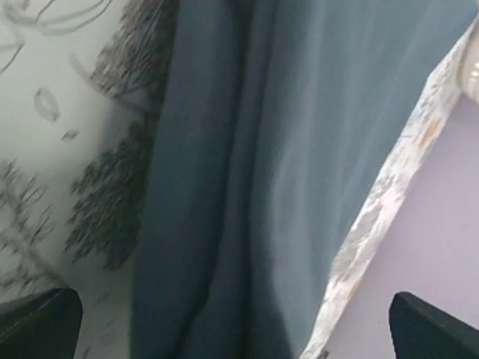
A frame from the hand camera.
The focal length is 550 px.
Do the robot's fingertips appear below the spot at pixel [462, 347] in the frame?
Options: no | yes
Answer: no
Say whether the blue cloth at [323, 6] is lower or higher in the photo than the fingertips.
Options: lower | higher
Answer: higher
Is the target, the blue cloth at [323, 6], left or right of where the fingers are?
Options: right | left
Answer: right
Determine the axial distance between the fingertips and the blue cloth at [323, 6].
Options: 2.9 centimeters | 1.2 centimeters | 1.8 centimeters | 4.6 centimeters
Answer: 4.6 centimeters
